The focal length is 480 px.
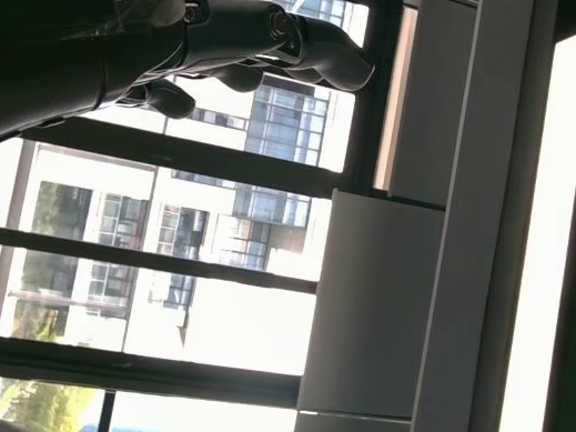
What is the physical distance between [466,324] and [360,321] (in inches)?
19.02

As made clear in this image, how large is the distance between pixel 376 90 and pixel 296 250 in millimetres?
876

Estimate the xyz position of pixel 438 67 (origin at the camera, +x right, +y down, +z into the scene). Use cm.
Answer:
(71.5, -71.3, 231.5)

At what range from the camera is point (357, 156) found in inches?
93.01

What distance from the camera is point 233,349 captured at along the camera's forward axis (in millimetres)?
2296

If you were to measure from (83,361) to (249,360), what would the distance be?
76.8 centimetres

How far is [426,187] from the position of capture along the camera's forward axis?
231.8 cm

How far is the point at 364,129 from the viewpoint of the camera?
7.760 ft

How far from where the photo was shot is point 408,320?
2.295 m

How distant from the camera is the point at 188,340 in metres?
2.256

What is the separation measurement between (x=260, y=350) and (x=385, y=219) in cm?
86.4

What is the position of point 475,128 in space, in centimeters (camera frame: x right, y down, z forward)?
(85.5, -40.6, 225.2)

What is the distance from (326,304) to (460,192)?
31.30 inches

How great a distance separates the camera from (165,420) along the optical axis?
2.229 meters

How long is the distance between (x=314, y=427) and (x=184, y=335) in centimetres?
72.1

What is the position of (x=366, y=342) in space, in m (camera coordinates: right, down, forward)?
(0.355, 0.579, 2.258)

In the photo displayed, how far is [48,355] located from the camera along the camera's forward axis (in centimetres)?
212.1

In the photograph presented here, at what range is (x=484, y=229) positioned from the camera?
227.3cm
